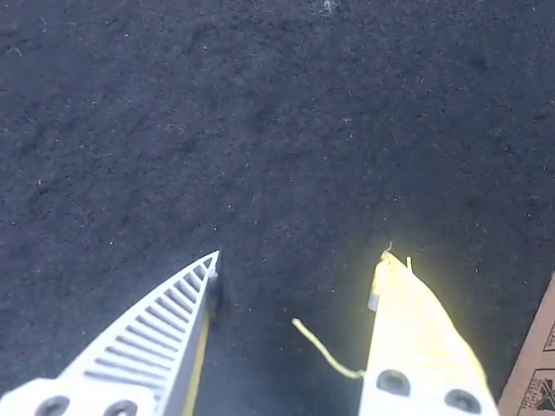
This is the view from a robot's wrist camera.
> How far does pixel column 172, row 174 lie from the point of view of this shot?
About 20.1 centimetres
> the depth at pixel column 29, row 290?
About 17.3 centimetres
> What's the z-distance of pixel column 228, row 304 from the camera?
About 18.0 centimetres
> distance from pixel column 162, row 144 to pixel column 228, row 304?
About 9.0 centimetres
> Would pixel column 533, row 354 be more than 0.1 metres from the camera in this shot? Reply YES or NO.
YES
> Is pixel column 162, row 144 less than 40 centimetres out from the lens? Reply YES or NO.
YES
